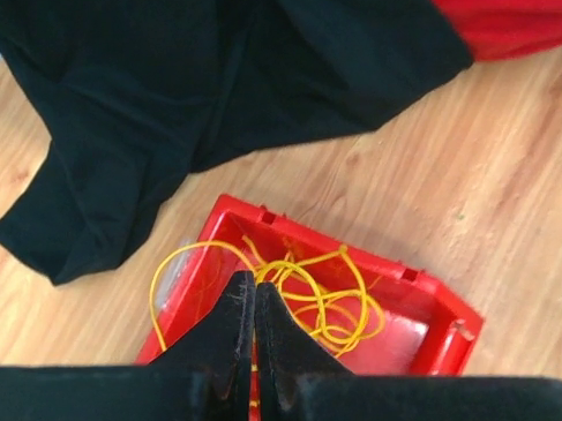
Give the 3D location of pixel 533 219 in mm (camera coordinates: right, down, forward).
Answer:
(179, 7, 361)

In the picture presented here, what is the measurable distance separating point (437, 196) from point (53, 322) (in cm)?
30.9

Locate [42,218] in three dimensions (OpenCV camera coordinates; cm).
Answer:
(-18.8, 0.6, 38.3)

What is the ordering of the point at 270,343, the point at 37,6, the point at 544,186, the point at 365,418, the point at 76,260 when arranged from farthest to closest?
the point at 544,186 > the point at 76,260 > the point at 37,6 > the point at 270,343 > the point at 365,418

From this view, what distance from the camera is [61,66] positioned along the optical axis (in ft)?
1.00

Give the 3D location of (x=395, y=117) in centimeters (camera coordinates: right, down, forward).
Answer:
(8.8, -7.2, 39.3)

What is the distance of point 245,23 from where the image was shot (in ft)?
1.26

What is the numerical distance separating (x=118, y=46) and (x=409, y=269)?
0.723 ft

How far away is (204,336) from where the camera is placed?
96mm

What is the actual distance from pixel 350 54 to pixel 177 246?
0.19 meters

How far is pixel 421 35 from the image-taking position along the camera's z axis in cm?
33.7

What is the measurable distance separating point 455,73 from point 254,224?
191 mm

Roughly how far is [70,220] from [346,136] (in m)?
0.22

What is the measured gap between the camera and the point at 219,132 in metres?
0.39

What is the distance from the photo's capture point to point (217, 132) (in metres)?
0.38

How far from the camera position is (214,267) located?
309 millimetres

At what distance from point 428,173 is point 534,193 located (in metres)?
0.07

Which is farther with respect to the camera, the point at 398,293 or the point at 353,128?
the point at 353,128

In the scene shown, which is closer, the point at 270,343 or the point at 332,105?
the point at 270,343

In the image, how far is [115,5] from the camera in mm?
284

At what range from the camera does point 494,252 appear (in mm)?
358

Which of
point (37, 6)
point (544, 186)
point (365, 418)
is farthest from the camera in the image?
point (544, 186)

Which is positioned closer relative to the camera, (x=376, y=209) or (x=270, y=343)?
(x=270, y=343)
